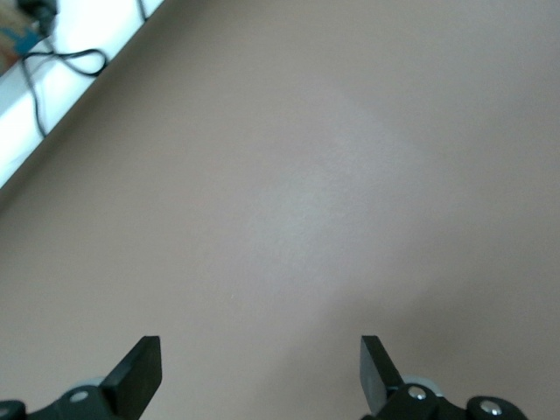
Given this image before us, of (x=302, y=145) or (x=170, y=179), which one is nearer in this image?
(x=302, y=145)

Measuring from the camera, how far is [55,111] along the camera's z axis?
1.352 ft

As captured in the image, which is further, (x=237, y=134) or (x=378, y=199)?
(x=237, y=134)

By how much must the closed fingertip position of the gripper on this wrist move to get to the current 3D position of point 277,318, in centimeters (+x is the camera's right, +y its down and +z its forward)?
(0.5, 5.2, 20.8)

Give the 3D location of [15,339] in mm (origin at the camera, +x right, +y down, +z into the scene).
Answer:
(-341, 160, 429)

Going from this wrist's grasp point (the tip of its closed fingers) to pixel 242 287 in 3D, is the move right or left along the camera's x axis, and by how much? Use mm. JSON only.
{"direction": "left", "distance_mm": 35}

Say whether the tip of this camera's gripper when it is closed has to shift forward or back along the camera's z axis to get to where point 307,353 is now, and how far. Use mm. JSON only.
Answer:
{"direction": "forward", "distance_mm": 198}

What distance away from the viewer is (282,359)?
36.7cm

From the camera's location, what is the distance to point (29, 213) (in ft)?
1.451

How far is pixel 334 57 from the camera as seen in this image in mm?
390

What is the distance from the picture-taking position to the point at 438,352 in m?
0.339

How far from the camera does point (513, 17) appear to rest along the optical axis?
14.12 inches

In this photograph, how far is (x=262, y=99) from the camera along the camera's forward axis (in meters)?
0.401

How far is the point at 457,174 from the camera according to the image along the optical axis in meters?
0.353

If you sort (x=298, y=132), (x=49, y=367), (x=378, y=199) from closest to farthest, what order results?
(x=378, y=199) < (x=298, y=132) < (x=49, y=367)

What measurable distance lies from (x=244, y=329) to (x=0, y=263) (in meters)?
0.341

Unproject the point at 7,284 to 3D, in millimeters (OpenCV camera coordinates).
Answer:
(-358, 92, 438)

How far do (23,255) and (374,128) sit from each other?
46.9cm

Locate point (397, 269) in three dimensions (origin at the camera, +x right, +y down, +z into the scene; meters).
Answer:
(0.120, 0.058, 0.354)

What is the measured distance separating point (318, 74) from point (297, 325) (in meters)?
0.284

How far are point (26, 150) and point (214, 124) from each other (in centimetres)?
23.4

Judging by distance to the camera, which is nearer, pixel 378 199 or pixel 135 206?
pixel 378 199

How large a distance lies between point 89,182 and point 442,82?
0.438 m

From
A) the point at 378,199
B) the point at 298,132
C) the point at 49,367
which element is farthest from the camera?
the point at 49,367

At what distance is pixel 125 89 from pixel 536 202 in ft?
1.612

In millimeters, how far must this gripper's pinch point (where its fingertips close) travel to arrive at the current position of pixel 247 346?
229

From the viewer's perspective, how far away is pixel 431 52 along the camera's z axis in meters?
0.371
